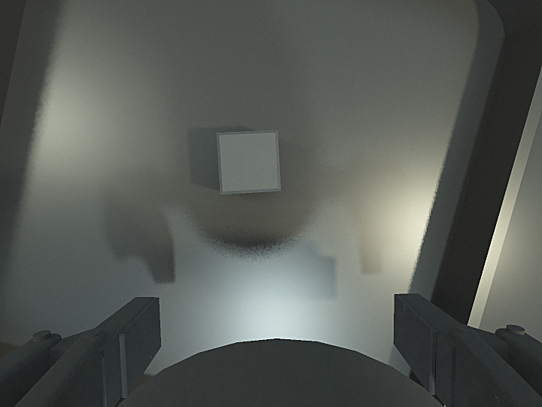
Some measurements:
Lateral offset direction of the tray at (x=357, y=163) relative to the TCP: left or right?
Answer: Horizontally, the tray at (x=357, y=163) is offset from the gripper to the right.
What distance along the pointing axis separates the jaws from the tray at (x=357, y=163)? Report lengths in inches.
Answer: Along the tool axis, the tray at (x=357, y=163) sits beyond the tool tip by 1.7 inches.
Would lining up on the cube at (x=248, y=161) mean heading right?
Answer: no
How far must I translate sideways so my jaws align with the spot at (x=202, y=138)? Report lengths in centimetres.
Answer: The left-right offset of the spot at (x=202, y=138) with respect to the end effector is 3.8 centimetres to the left.
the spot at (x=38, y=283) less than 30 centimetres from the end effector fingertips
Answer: yes
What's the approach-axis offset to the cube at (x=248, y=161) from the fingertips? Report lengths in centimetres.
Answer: The along-axis distance from the fingertips to the cube at (x=248, y=161) works out to 1.3 centimetres.
